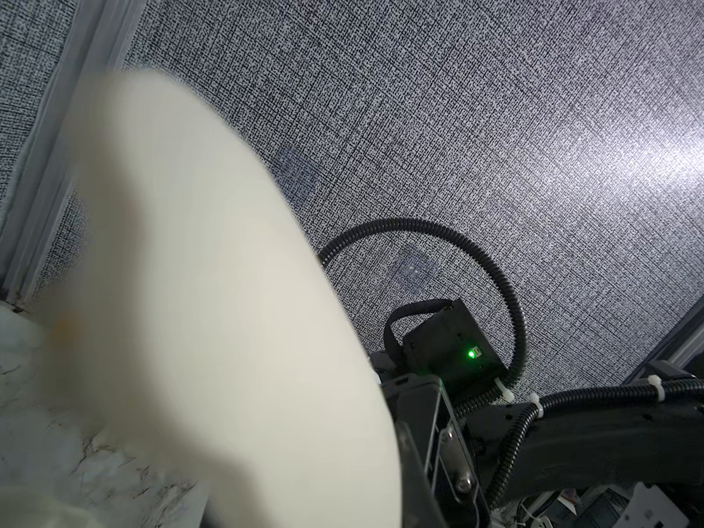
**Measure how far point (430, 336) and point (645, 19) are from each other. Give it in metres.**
0.535 m

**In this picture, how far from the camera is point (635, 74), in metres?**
0.400 m

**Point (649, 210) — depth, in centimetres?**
44.8 cm

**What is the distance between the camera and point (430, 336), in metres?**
0.228 m

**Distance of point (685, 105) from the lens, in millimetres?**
408 mm

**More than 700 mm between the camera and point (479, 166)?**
no

